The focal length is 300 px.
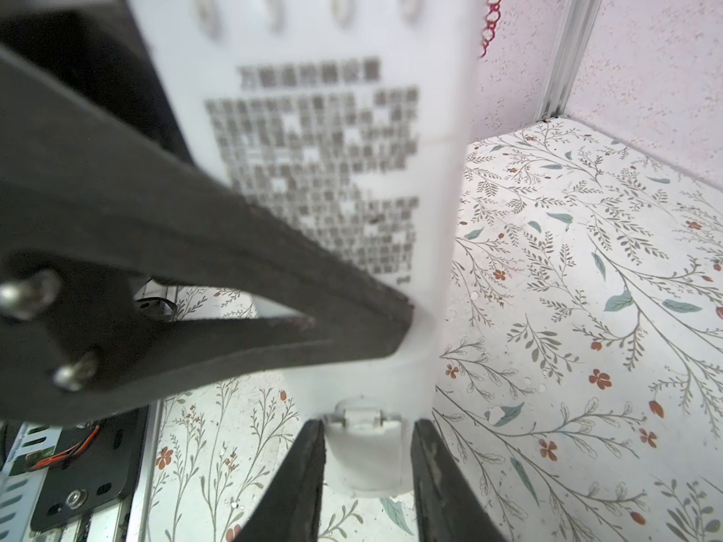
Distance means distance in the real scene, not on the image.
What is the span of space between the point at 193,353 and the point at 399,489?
0.106 metres

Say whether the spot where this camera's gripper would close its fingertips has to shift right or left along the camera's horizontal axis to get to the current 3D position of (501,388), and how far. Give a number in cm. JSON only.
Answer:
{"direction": "right", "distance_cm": 12.1}

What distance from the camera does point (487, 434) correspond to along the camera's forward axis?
244mm

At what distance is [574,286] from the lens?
32.2 cm

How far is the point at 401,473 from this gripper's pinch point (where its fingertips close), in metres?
0.037

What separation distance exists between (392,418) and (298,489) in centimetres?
3.6

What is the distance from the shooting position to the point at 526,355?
28.0 cm

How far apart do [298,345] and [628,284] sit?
387mm

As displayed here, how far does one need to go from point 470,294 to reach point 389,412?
26.3cm

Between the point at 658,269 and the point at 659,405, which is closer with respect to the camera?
the point at 659,405

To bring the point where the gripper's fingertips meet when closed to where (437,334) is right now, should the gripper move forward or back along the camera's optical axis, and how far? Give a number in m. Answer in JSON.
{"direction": "back", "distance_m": 0.018}

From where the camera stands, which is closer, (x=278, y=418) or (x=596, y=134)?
(x=278, y=418)

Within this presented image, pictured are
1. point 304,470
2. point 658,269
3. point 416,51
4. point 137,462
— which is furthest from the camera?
point 658,269

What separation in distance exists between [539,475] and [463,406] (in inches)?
2.59

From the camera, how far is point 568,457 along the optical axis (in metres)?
0.227

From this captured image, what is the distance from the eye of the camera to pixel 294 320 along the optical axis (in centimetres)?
6.9

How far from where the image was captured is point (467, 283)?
1.122ft

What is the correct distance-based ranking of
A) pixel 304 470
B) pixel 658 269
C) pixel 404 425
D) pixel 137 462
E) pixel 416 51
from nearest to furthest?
pixel 416 51
pixel 304 470
pixel 404 425
pixel 137 462
pixel 658 269

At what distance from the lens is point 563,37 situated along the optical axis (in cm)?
53.7

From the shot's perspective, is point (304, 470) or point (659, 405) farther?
point (659, 405)

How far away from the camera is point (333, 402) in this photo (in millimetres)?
92

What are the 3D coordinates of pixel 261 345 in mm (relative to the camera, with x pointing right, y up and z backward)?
(-22, -15, -67)

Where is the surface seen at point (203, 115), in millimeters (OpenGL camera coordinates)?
(-24, 22, -46)

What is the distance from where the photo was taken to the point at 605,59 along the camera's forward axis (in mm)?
508

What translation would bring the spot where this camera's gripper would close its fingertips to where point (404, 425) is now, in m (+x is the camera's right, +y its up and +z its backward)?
(0.012, 0.002, -0.002)

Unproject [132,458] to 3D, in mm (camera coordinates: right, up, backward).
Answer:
(-189, -145, -259)

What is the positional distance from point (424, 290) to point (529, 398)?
250 mm
